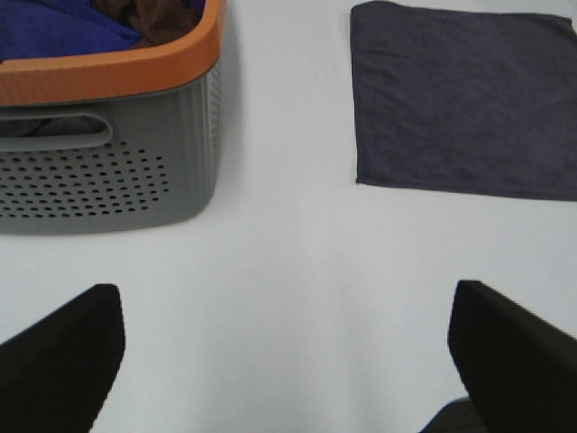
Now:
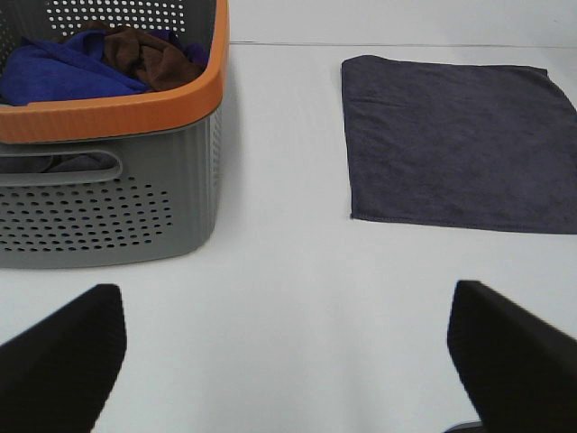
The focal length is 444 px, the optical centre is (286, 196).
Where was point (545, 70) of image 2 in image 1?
[570, 20]
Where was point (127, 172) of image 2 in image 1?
[118, 137]
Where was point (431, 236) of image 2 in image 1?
[440, 202]
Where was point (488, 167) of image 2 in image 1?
[503, 127]
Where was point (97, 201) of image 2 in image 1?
[88, 167]
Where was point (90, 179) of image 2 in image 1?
[78, 144]
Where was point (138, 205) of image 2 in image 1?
[132, 171]
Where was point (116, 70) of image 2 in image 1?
[107, 17]
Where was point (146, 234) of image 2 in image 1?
[142, 201]
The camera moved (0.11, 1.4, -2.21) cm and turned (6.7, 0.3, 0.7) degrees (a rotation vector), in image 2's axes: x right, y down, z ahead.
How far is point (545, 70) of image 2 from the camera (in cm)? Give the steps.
Match in image 1: (570, 20)
Lens distortion: small
Corrected for the turn = (570, 20) rotated by (-6.7, -0.3, -0.7) degrees = (554, 75)
Shift in x = 554 − 545 = 9 px, too small to triangulate
Depth by eye ≈ 71.5 cm
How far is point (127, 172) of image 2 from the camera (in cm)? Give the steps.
Match in image 1: (118, 137)
Lens distortion: small
Corrected for the turn = (118, 137) rotated by (-6.7, -0.3, -0.7) degrees = (116, 191)
Shift in y = 191 − 172 = 19 px
Pixels from centre = 191 − 196 = -5 px
Depth = (focal length × move down − pixels from centre × move ahead) ÷ shift = (444 × 1.4 − (-5) × (-2.21)) ÷ 19 = (621.6 − 11.05) ÷ 19 = 610.55 ÷ 19 = 32.1 cm
